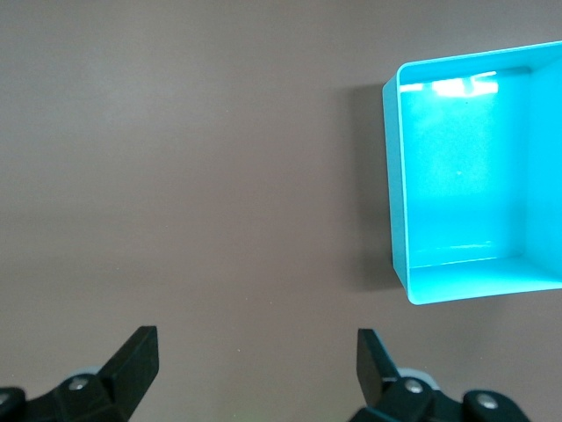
1. Need the farther of pixel <37, 57> and pixel <330, 359> from the camera. Tell me briefly.
Pixel <330, 359>.
2. Guess how far pixel <254, 106> is from the lens. (Unit: cm) Tell me briefly.
51.7 cm, roughly.
3. Measure how much further back pixel <85, 287> is relative to pixel <85, 389>. (Unit: cm) Answer in a sentence.
Pixel <85, 287> is farther by 48.0 cm.
4. Pixel <373, 253>: more than 30 cm from the lens or not?
Yes
5. Guess how far pixel <226, 235> is from the lens. (Unit: cm) Tell me briefly.
Approximately 56.0 cm.
